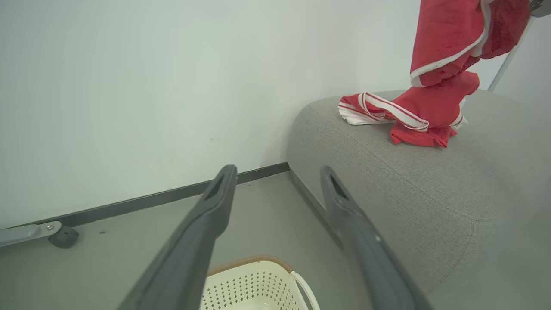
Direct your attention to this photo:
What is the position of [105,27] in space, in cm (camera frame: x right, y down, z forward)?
(-34.1, -27.4, 38.8)

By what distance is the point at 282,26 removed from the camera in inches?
21.26

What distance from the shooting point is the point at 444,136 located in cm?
43.7

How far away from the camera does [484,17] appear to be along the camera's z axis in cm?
30.9

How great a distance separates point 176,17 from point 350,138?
475mm

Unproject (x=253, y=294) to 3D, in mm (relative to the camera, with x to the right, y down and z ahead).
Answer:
(-56, 312, 493)

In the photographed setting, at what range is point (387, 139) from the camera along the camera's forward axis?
0.471m

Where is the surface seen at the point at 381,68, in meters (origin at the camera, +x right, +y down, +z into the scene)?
(0.399, -0.372, 0.784)

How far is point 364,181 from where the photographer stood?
0.464m

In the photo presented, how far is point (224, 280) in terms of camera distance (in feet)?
1.412

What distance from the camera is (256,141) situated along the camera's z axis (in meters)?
0.735

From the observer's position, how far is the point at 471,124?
0.557 m

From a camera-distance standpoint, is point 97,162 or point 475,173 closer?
point 475,173

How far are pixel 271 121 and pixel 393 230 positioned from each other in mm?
480

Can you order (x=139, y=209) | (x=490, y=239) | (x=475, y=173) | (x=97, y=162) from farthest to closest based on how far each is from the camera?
(x=139, y=209), (x=97, y=162), (x=475, y=173), (x=490, y=239)

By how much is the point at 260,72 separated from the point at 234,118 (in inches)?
6.04

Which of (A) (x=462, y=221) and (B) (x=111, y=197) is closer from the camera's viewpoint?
(A) (x=462, y=221)

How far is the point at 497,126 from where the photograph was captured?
56.5 cm

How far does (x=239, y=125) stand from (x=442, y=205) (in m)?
0.549

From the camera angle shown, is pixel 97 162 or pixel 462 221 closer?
pixel 462 221

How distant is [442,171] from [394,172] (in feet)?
0.294

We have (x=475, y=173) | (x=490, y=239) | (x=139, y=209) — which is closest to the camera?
(x=490, y=239)

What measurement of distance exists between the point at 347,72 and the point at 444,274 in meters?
0.640
